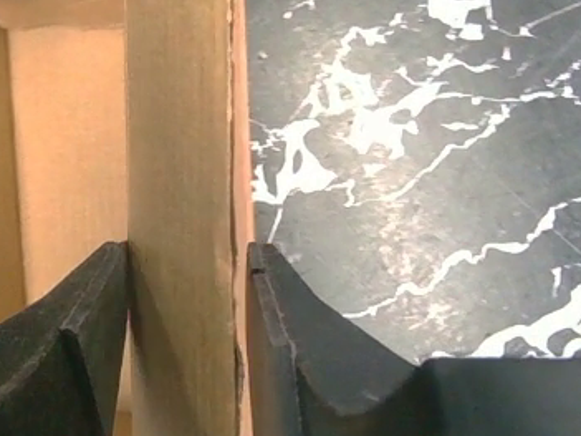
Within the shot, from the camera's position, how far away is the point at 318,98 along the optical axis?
10.91 inches

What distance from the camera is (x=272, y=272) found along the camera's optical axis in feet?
0.401

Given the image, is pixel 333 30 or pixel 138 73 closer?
pixel 138 73

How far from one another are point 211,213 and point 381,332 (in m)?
0.179

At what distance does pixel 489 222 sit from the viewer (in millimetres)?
285

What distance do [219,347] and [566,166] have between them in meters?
0.203

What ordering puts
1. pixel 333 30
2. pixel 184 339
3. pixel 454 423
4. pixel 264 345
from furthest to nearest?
pixel 333 30 > pixel 184 339 > pixel 264 345 > pixel 454 423

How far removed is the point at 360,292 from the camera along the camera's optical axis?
0.940 feet

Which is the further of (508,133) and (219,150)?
(508,133)

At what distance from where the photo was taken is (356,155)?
280mm

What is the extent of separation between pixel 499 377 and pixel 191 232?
3.76 inches

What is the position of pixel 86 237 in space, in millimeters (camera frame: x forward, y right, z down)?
(269, -78, 8)

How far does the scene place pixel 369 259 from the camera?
0.285 metres

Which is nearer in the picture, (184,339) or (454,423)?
(454,423)

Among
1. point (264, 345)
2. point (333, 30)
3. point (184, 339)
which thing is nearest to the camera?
point (264, 345)

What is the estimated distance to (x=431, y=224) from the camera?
11.19 inches

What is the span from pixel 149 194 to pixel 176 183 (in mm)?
11

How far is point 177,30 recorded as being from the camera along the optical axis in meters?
0.122

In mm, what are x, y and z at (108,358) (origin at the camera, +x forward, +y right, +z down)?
(126, -32, 25)

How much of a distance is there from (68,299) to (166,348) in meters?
0.034

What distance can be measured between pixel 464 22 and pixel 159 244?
18.5 cm

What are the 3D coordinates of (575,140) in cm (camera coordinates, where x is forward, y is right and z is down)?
(28.3, 10.7, -3.0)

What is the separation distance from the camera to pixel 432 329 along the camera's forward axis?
28.9cm
